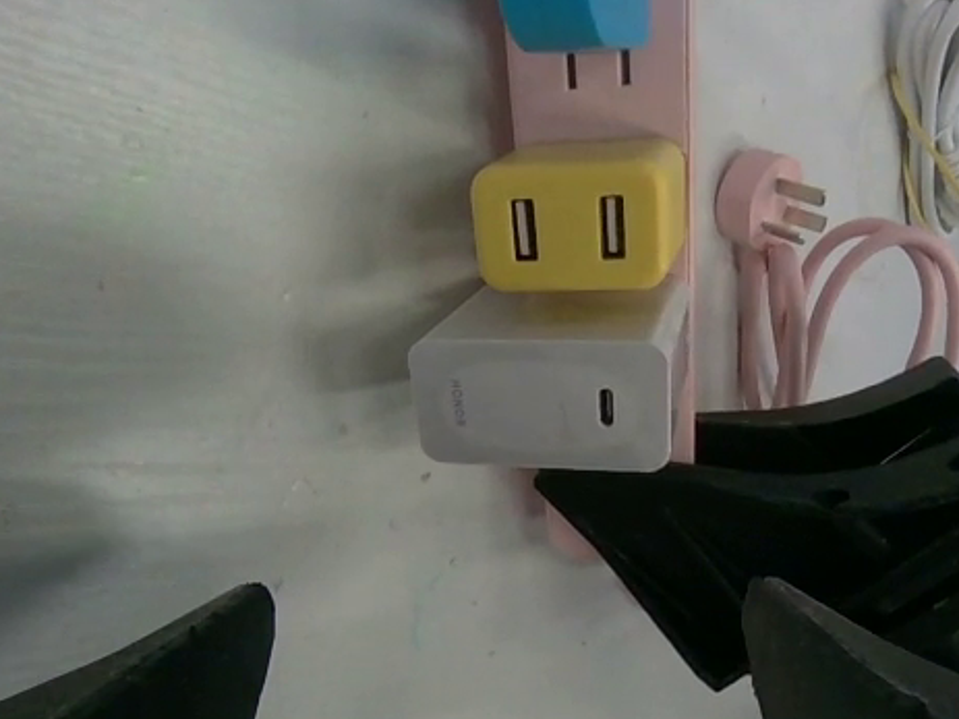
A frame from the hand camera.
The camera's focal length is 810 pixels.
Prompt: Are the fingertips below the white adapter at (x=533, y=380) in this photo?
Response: Yes.

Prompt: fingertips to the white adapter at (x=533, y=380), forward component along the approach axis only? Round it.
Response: The white adapter at (x=533, y=380) is 4 cm ahead.

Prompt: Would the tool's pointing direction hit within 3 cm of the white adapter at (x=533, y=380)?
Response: yes

